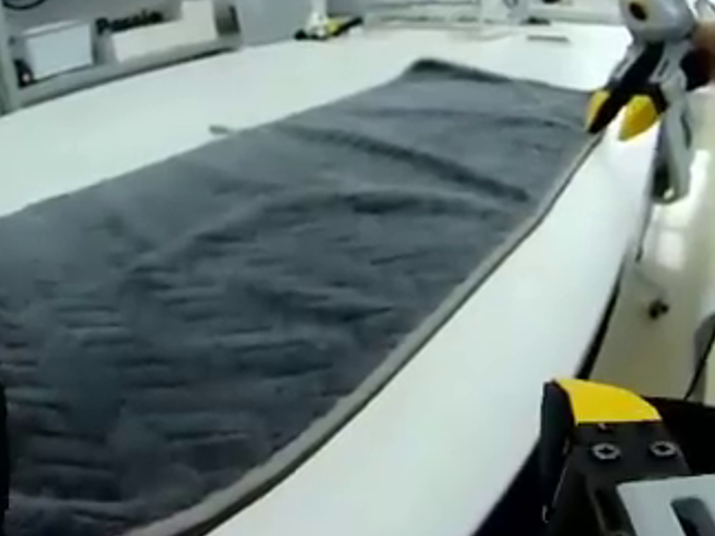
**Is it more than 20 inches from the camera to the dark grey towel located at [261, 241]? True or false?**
false

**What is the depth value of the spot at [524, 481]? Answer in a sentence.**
It's 5.7 inches away.

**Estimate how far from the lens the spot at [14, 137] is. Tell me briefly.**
Estimated at 24.5 inches.

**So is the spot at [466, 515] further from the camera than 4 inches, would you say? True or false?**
true

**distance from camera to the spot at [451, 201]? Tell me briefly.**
12.3 inches or so.

